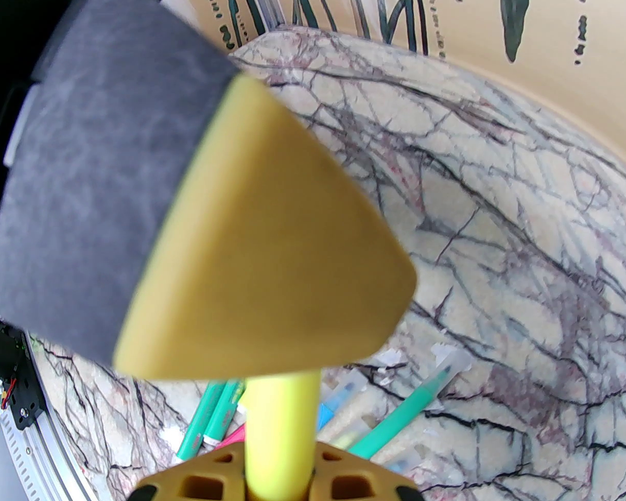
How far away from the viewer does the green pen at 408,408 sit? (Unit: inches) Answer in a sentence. The range from the camera to the green pen at 408,408 is 8.6 inches.
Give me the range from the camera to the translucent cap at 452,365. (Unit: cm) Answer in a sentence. The distance from the camera to the translucent cap at 452,365 is 23.9 centimetres.
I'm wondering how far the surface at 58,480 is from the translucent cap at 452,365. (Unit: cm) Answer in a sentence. As the crow flies, the translucent cap at 452,365 to the surface at 58,480 is 41.1 centimetres.
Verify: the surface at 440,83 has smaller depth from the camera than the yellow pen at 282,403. nope
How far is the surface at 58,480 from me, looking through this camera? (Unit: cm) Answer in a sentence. In camera coordinates, the surface at 58,480 has a depth of 22.4 centimetres.
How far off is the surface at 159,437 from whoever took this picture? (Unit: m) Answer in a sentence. The range from the camera to the surface at 159,437 is 0.246 metres.
